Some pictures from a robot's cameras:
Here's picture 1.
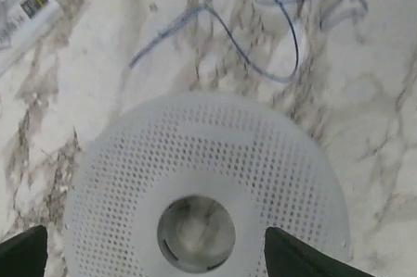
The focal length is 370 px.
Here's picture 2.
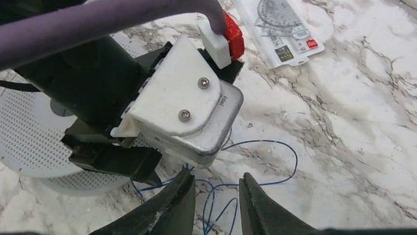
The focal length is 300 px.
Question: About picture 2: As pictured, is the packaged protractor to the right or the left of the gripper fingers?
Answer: Right.

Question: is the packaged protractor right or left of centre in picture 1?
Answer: Left.

